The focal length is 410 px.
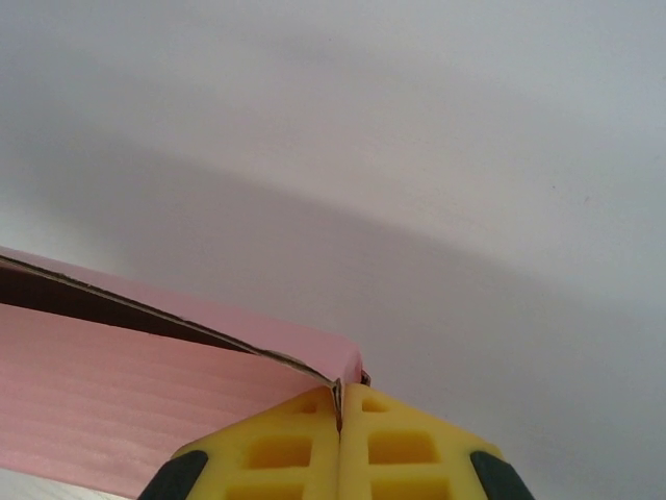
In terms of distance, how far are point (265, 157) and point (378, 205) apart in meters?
0.07

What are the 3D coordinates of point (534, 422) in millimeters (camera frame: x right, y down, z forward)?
(93, 81, 188)

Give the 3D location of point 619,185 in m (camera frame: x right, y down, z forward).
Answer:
(0.161, -0.036, 0.227)

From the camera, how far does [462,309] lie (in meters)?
0.21

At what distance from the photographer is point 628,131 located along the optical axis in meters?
0.24

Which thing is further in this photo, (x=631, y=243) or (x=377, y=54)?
(x=377, y=54)

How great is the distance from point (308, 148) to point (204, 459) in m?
0.20

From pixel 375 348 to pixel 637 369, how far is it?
0.13 metres

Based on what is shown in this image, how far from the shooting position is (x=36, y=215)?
0.23m

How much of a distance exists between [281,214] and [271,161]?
1.37 inches

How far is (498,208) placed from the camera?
22.5 centimetres

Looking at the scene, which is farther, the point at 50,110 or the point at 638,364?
the point at 50,110

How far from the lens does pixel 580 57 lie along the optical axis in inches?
10.17

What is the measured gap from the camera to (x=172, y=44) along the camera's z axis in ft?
0.91

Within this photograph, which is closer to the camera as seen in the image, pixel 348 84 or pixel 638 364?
pixel 638 364

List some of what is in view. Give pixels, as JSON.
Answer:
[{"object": "box", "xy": [125, 396]}]

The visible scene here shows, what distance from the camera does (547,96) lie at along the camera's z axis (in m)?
0.25

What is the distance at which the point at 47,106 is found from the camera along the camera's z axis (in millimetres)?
262
